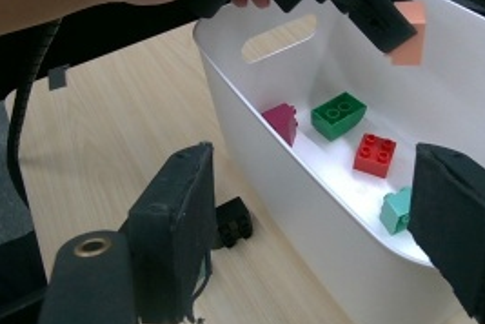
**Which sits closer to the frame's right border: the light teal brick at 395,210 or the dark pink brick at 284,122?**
The light teal brick.

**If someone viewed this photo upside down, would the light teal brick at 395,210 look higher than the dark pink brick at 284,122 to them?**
Yes.

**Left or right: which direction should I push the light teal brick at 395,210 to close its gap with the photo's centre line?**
Left.

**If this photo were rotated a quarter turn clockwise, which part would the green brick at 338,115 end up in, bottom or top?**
Bottom.

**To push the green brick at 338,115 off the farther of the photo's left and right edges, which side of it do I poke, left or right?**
Right.

